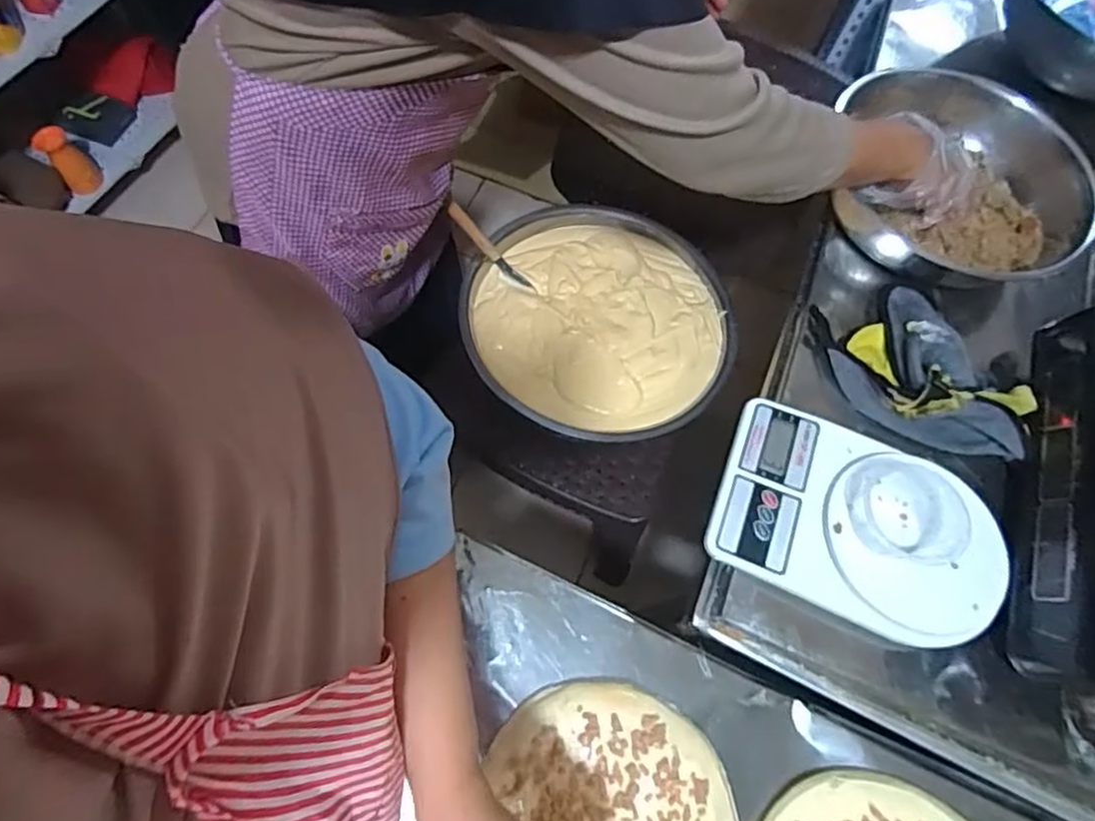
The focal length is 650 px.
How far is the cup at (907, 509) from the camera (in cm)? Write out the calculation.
Edges: (845, 509), (968, 509)
Physical span ≈ 9.8 cm
Span in pixels = 968 − 845 = 123 px
Depth = focal length × physical span / span in pixels = 650 × 9.8 / 123 = 51.8 cm
